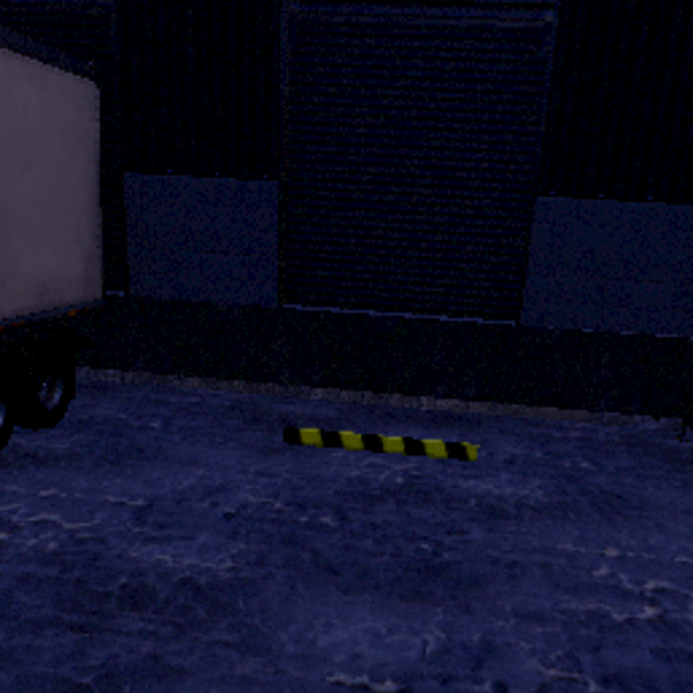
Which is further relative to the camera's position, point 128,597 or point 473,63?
point 473,63

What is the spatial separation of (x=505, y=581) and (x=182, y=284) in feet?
20.9

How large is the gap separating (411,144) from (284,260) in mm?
2041

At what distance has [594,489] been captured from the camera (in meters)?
8.70

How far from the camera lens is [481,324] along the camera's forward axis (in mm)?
10729

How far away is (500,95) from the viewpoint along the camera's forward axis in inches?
408

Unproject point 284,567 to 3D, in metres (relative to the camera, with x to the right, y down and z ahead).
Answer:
(-0.47, 1.71, 6.40)

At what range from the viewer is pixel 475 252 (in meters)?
10.8

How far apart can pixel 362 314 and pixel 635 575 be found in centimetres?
525

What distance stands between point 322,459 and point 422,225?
3305mm

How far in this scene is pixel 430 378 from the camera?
11.0 meters

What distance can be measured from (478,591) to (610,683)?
53.1 inches

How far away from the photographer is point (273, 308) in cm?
1108

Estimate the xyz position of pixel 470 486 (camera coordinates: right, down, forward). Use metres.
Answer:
(1.25, 1.45, 8.56)

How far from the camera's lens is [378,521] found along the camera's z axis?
24.5 ft

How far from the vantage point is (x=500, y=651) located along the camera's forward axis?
5.31m

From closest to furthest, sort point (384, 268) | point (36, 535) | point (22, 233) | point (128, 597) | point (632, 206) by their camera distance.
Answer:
point (128, 597) → point (36, 535) → point (22, 233) → point (632, 206) → point (384, 268)

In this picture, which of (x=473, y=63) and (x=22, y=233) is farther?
(x=473, y=63)

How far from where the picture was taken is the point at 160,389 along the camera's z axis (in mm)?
12013

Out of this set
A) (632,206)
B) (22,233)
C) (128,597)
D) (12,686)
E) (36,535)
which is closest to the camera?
(12,686)

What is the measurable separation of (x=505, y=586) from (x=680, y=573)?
1.54 m

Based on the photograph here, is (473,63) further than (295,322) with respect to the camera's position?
No

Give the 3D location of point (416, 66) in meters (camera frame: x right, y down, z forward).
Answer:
(0.80, -3.08, 10.42)
